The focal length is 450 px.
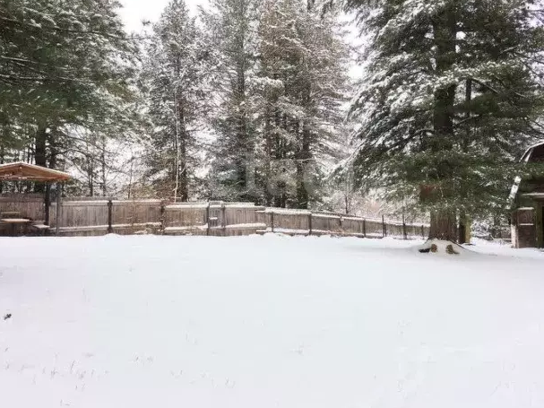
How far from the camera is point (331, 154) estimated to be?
24147mm

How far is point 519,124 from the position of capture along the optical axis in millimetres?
11355

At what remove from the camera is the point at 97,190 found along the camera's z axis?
25895mm

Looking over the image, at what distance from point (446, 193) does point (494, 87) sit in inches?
122

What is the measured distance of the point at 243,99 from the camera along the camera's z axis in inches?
911

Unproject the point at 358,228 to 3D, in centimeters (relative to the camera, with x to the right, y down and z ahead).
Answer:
(476, 128, 2483)

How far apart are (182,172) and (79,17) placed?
58.6ft

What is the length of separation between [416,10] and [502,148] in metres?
4.83

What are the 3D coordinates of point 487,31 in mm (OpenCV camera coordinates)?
(5499, -4387, 11217)

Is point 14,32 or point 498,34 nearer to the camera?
point 14,32

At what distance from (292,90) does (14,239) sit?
15.6 metres

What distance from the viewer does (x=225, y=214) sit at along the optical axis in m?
17.4

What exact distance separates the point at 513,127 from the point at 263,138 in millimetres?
13557

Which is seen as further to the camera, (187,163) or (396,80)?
(187,163)

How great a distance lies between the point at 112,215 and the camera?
16211 mm

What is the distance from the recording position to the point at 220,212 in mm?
17172

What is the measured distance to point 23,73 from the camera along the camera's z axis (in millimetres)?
5865

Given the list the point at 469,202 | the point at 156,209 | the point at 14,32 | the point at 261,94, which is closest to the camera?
the point at 14,32

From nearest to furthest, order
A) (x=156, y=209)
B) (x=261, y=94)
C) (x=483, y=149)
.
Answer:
(x=483, y=149) < (x=156, y=209) < (x=261, y=94)

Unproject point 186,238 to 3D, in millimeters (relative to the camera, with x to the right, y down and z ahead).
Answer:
(-2545, 995, 13792)

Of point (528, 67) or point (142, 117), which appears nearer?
point (528, 67)

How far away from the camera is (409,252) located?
12.1 meters

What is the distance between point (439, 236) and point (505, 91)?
412cm
